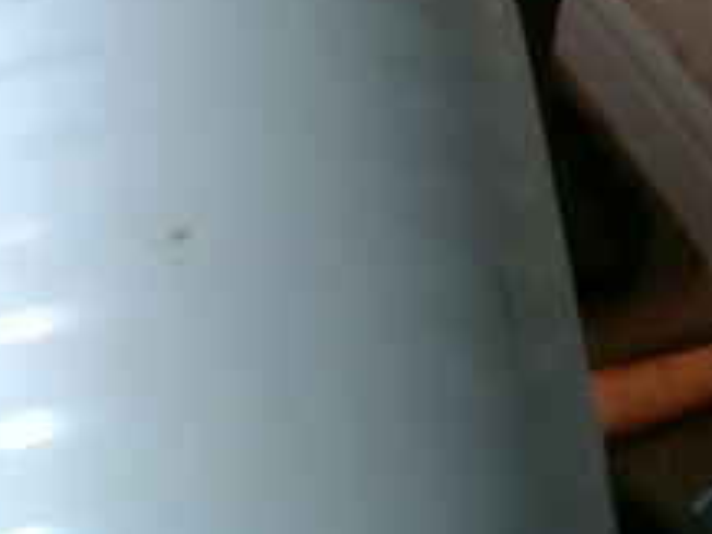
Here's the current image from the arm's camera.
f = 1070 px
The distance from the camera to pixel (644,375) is 48.8 centimetres.
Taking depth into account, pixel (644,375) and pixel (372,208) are 43.4 centimetres apart.
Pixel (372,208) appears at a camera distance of 7.2 centimetres.
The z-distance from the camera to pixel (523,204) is 8.4 centimetres.
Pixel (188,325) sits 6.5 centimetres from the camera.
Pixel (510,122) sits 8.7 centimetres from the camera.
